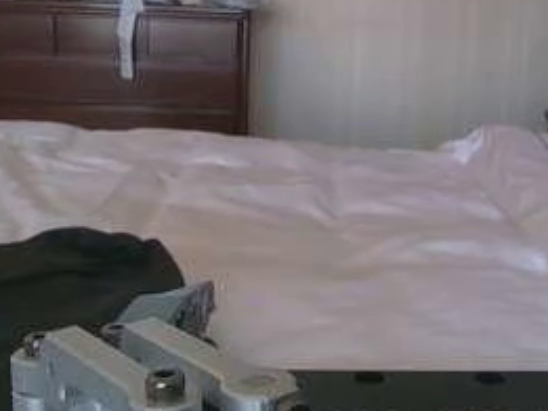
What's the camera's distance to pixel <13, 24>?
331.2 cm
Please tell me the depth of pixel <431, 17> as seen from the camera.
377.6 cm
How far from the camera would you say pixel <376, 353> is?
80.5 cm
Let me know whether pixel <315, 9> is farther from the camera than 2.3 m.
yes
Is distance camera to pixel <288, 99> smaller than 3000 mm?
no
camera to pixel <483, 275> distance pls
99.8 cm
